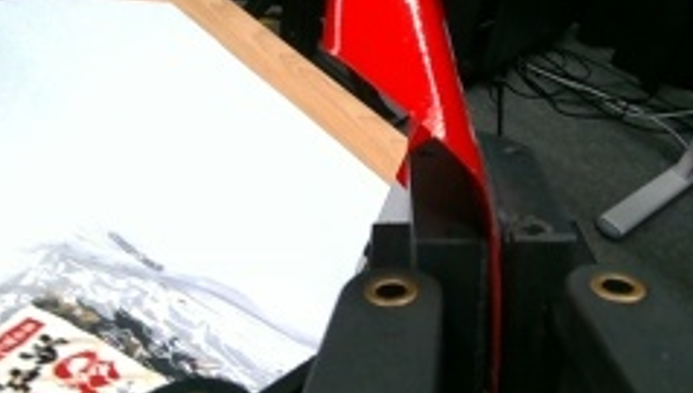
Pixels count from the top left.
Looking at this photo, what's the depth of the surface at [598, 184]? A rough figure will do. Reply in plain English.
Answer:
It's about 1602 mm away.
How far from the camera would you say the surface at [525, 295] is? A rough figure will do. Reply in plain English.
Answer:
It's about 78 mm away.
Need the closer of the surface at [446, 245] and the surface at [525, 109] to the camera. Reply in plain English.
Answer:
Going with the surface at [446, 245].
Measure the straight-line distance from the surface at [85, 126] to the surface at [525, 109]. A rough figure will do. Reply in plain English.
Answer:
1507 mm or so.
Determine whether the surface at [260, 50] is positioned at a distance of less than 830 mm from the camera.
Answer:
yes
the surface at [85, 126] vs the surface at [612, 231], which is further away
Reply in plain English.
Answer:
My answer is the surface at [612, 231].
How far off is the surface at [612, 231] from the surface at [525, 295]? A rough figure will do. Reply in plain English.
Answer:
Around 1507 mm, point to point.
